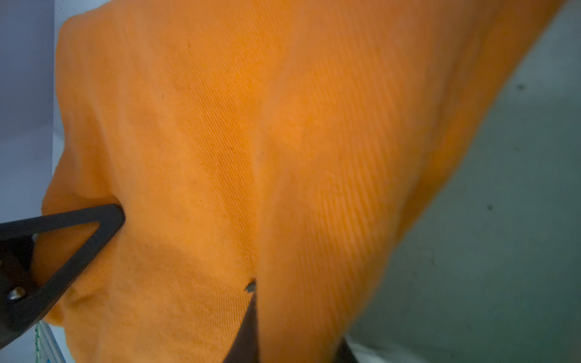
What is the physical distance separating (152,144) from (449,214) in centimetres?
14.4

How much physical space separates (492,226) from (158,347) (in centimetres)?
17.7

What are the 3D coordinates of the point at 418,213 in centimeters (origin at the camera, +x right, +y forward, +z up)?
(4.7, 7.3, -1.1)

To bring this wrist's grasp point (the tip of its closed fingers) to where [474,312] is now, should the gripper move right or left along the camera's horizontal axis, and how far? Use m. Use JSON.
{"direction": "right", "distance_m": 0.063}

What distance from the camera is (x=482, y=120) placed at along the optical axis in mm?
64

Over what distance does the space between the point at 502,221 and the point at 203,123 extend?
119mm

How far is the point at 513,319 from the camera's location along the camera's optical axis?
0.064m

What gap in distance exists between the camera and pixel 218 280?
0.106 meters

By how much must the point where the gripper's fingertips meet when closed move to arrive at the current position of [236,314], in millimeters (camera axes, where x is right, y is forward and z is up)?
(-26, 8, -13)

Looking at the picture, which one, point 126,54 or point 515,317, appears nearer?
point 515,317

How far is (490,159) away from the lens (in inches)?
2.52

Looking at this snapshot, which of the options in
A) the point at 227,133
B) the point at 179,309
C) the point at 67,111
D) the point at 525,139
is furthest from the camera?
the point at 67,111

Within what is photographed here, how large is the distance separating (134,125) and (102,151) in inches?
2.13

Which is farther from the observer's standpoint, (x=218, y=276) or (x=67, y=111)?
(x=67, y=111)

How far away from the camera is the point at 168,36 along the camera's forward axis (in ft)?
0.339

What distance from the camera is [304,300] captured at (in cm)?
6.5

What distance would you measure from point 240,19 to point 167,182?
0.278ft

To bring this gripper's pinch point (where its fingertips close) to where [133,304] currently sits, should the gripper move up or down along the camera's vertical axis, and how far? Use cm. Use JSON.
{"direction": "down", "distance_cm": 2.7}

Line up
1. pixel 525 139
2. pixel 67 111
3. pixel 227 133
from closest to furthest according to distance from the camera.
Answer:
1. pixel 525 139
2. pixel 227 133
3. pixel 67 111

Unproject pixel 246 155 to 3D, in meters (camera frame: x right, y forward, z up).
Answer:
(-0.018, 0.091, 0.010)

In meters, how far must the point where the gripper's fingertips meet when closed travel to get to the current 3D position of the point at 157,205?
0.090

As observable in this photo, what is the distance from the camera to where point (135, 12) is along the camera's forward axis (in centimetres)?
11.5

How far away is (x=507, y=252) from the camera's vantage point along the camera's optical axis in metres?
0.064

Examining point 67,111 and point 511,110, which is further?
point 67,111

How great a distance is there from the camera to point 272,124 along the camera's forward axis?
0.257 ft

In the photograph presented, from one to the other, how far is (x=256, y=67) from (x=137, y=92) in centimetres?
8.4

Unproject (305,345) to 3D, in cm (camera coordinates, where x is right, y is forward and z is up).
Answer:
(0.5, 6.0, -4.6)
